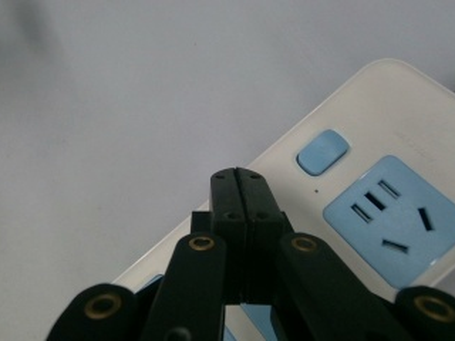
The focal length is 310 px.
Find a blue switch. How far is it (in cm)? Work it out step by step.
Location: (327, 147)
Endpoints: (303, 169), (340, 136)
Size in pixels = sqrt((340 - 303)^2 + (169 - 136)^2) = 50 px
Actual size: about 1.8 cm
Depth = focal length * actual size / size in pixels = 310 * 1.8 / 50 = 11.2 cm
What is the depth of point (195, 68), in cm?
17.8
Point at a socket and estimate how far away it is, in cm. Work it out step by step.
Location: (393, 216)
Endpoints: (361, 256), (431, 185)
Size in pixels = sqrt((431 - 361)^2 + (256 - 185)^2) = 100 px
Actual size: about 3.4 cm
Depth = focal length * actual size / size in pixels = 310 * 3.4 / 100 = 10.5 cm
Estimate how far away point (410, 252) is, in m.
0.10
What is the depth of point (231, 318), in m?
0.10
